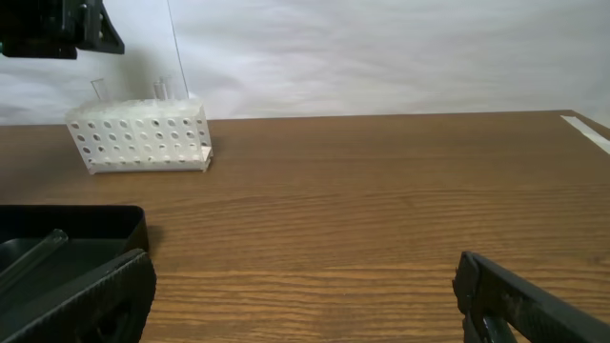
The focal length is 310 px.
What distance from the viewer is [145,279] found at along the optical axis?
89mm

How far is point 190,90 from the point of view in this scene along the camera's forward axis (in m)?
0.593

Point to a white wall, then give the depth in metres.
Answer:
(381, 48), 0.555 metres

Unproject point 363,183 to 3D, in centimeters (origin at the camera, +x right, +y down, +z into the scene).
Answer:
(8.0, 1.2, 42.8)

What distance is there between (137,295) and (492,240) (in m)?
0.352

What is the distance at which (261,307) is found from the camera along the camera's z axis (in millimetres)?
272

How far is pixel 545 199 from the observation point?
0.389 metres

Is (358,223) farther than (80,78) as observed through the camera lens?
No

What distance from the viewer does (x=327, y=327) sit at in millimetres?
255

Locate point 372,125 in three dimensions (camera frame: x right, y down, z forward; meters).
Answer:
(0.126, -0.093, 0.585)

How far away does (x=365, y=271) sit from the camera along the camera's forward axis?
11.94 inches

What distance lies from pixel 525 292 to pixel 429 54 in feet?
1.890

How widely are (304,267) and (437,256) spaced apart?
0.136 m

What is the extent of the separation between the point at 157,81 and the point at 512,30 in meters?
0.646

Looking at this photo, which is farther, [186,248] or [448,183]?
[448,183]

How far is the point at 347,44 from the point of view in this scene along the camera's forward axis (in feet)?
1.810

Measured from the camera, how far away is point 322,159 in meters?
0.482

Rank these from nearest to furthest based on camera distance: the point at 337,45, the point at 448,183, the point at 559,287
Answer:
the point at 559,287 < the point at 448,183 < the point at 337,45
